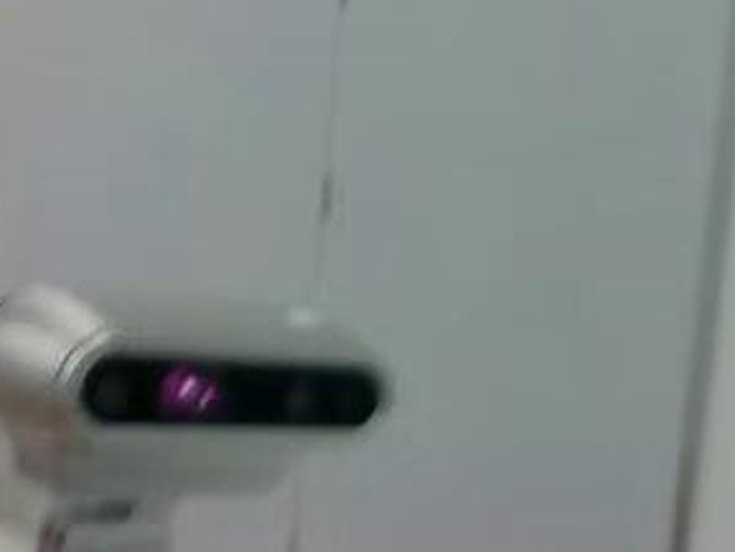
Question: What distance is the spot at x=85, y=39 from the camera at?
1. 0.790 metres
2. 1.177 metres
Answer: 2

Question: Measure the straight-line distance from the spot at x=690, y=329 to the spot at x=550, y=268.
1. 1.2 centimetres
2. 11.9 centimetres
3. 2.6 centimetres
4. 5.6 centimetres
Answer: 2

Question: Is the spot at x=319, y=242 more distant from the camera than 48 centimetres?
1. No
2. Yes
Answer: 2

